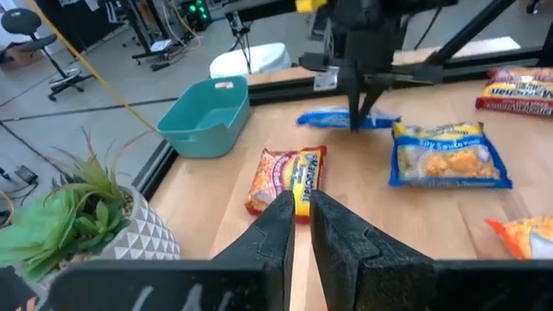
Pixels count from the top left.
- Moving the blue-yellow packet at column 444, row 155 away from the photo's centre by pushing: which side is the pusher on, left or right? Answer in JSON.
- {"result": "left"}
- Which way would a fan aimed from the blue-yellow packet at column 444, row 155 at the potted green plant at column 92, row 220 push the air, left or right as seen by the camera? Answer in JSON.
- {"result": "left"}
- If I slice the image with a vertical cut through the gripper, which piece, left or right, would contain the potted green plant at column 92, row 220? Answer in JSON.
- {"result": "left"}
- Discarding the one that sits higher in the picture, which of the potted green plant at column 92, row 220 or the blue-yellow packet at column 444, row 155 is kept? Answer in JSON.
- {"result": "the potted green plant"}
